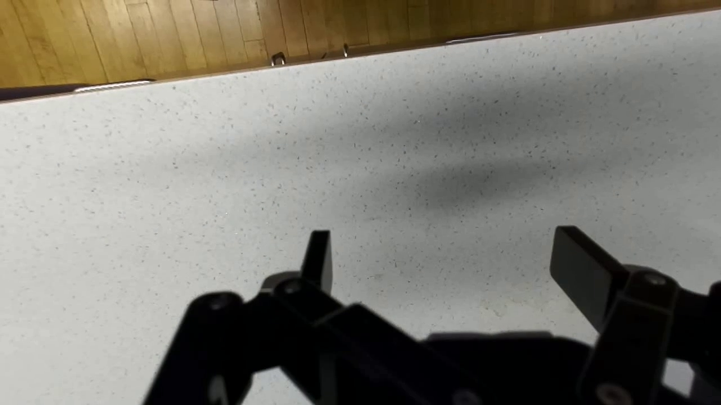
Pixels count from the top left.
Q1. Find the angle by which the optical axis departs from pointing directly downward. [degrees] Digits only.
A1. 23

